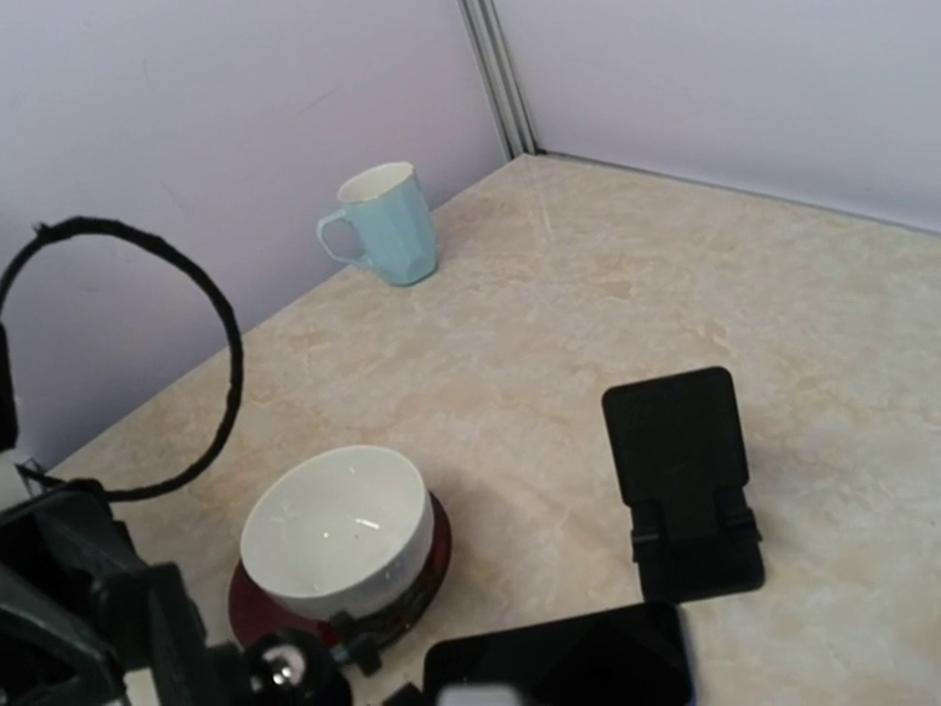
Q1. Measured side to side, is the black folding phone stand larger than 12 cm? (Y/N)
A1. N.

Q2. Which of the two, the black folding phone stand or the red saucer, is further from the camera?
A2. I'd go with the red saucer.

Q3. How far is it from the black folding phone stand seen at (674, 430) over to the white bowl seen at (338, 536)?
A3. 23.2 cm

